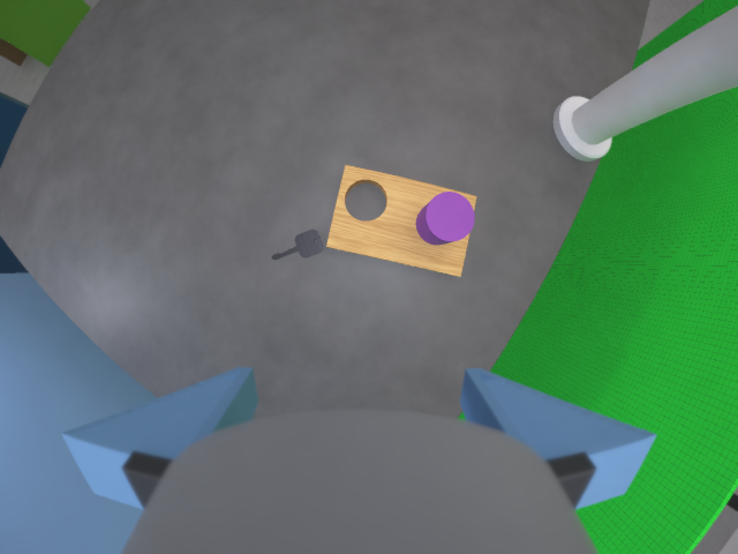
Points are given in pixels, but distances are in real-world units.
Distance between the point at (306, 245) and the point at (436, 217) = 15.4 cm
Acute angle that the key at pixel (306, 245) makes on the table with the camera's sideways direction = 21 deg
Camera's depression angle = 88 deg
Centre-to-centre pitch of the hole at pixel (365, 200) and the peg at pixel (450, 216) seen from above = 8.1 cm
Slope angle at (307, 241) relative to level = 0 deg
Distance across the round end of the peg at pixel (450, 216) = 4.6 cm
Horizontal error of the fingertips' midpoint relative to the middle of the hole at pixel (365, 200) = 10.6 cm
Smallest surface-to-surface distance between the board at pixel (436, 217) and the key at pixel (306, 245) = 0.5 cm
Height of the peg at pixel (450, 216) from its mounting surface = 6.3 cm
